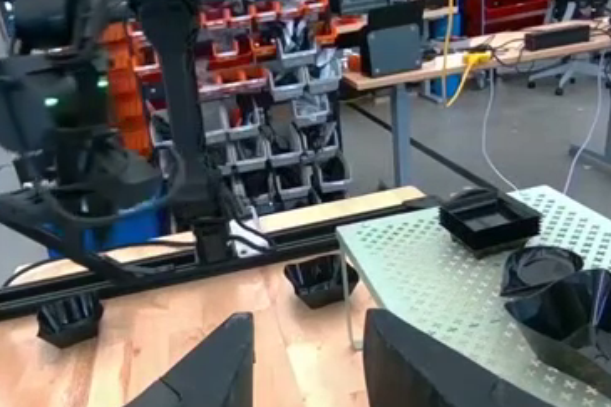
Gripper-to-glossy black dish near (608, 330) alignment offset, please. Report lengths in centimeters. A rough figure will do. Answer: right by 23 cm; down by 13 cm
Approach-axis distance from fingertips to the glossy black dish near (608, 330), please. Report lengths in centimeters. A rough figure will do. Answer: 21 cm
